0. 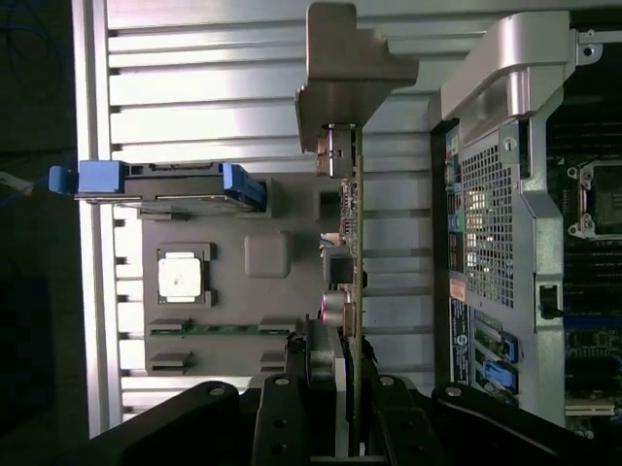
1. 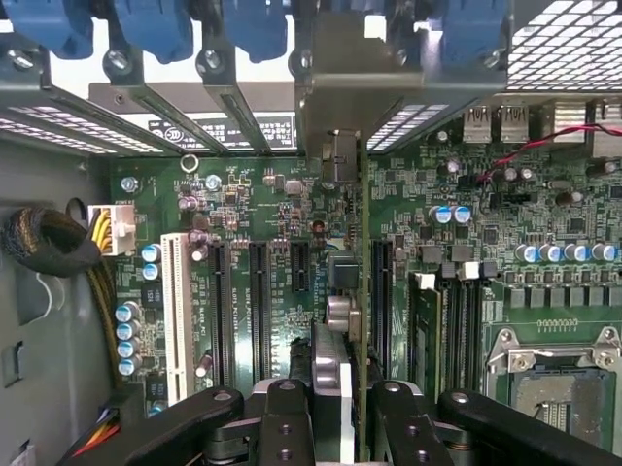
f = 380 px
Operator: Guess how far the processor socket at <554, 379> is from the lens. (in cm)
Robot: 20.1 cm
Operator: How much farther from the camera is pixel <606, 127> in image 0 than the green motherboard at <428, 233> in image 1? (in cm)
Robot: 16.5 cm
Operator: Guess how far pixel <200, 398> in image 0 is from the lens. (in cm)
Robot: 9.5 cm
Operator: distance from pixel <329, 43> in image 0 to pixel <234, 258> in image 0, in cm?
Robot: 32.1 cm
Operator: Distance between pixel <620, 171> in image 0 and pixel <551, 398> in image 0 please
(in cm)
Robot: 26.2 cm
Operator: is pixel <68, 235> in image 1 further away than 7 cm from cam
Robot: yes
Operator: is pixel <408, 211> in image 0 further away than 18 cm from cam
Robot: yes
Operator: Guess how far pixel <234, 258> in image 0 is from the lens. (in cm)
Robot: 39.2 cm
